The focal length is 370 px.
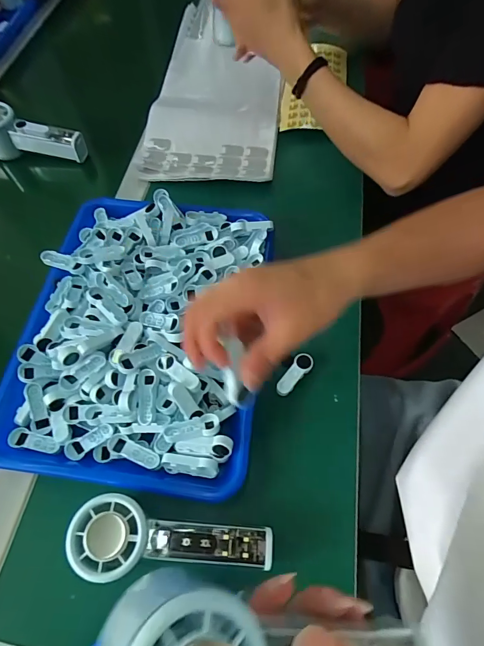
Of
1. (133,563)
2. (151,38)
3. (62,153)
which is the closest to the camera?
(133,563)

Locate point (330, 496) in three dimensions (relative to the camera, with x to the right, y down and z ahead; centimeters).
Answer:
(8.7, 17.3, 37.1)

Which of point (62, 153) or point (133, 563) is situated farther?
point (62, 153)

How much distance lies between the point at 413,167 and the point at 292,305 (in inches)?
12.66

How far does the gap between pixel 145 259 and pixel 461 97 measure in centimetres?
36.9

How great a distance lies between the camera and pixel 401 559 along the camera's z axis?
36.0 cm

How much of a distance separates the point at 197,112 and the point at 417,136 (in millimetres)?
316

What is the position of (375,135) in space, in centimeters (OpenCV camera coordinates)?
(15.7, -22.2, 45.2)

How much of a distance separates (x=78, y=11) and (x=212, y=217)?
84.4cm

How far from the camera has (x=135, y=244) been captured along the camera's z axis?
0.428 m

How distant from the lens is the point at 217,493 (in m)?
0.317

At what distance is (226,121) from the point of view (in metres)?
0.566

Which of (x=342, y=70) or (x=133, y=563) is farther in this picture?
(x=342, y=70)

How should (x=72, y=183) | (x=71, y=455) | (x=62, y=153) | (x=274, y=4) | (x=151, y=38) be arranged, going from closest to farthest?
(x=71, y=455) → (x=274, y=4) → (x=62, y=153) → (x=72, y=183) → (x=151, y=38)

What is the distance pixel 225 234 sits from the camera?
43.9 centimetres

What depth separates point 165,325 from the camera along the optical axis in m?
0.374

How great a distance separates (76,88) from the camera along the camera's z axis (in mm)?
1120

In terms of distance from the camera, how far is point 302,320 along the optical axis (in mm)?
256

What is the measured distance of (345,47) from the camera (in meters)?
0.660

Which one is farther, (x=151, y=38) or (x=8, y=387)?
(x=151, y=38)

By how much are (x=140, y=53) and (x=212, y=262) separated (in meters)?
1.129

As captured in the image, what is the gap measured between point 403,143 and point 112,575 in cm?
51.3

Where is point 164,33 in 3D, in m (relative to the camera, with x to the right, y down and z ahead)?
(-0.249, -0.926, 1.206)
